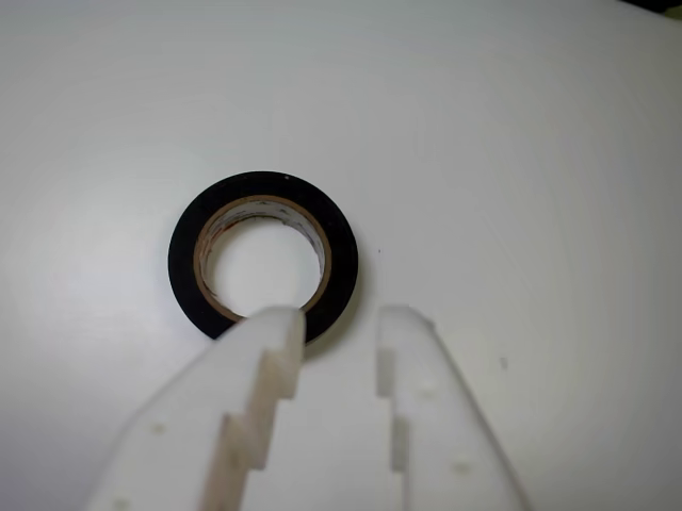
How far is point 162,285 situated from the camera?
0.212m

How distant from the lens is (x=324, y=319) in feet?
0.652

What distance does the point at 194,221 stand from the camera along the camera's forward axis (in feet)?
0.660

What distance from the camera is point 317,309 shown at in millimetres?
199

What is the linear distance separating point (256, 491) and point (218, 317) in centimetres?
13.0

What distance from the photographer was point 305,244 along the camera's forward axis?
0.229 metres

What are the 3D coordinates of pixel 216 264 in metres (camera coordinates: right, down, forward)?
(-0.099, 0.008, 0.222)

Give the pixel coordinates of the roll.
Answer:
(263,254)

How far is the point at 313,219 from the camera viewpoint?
0.680 ft

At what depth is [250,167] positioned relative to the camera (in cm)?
23.1

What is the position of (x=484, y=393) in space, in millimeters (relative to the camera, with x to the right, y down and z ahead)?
(127, 116, 221)

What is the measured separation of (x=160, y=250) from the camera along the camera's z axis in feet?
0.707
